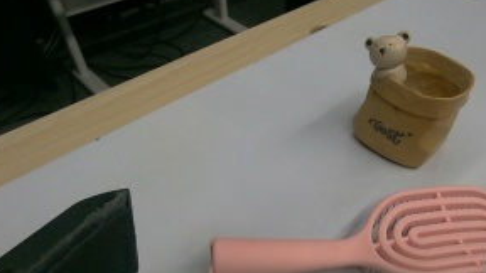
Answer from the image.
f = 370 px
Grasp planning: width of the tan bag-shaped pot, in cm? No need to be exact. Approx. 7 centimetres
Can you tell me whether the brush handle or the tan bag-shaped pot is closer to the camera? The brush handle
